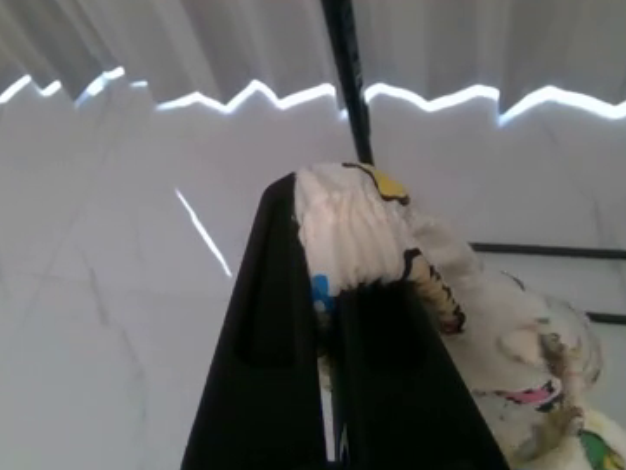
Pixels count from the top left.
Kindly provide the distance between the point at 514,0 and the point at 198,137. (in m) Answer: 0.87 m.
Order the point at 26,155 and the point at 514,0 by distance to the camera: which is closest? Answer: The point at 514,0.
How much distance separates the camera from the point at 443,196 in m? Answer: 1.37 m.
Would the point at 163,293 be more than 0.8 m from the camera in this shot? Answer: Yep.
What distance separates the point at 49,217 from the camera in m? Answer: 1.54 m.
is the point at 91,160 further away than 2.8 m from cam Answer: Nope.
